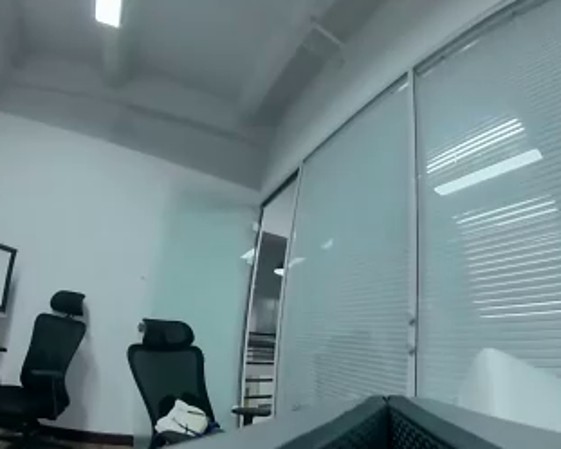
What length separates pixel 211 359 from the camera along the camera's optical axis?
236.1 centimetres

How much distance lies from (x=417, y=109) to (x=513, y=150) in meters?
0.554

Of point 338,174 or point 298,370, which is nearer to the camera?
point 298,370

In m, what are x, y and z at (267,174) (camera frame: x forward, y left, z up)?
(3.005, 0.141, 0.533)

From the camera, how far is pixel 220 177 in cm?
290.9

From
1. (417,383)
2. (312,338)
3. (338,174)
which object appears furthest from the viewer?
(338,174)

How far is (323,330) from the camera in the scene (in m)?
1.219

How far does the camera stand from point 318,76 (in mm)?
2620

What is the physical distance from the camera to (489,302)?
543 mm

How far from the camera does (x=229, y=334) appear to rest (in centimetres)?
248.3

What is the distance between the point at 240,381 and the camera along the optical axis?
2358 mm

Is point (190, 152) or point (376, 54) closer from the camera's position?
point (376, 54)

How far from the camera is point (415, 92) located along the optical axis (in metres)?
1.112

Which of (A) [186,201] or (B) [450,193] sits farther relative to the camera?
(A) [186,201]

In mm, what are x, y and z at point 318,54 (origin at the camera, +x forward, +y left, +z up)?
(2306, -245, 1519)

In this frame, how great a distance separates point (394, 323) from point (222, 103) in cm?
314.3

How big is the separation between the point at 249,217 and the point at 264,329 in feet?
3.658

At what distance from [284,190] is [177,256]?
3.678ft

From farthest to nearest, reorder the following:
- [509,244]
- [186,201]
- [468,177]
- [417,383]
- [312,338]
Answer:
1. [186,201]
2. [312,338]
3. [468,177]
4. [417,383]
5. [509,244]

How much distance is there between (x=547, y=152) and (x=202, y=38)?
3.026 meters

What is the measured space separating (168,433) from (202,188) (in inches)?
85.19

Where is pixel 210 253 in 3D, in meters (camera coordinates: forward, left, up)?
(2.644, 0.656, -0.257)

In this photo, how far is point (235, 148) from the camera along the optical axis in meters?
3.085
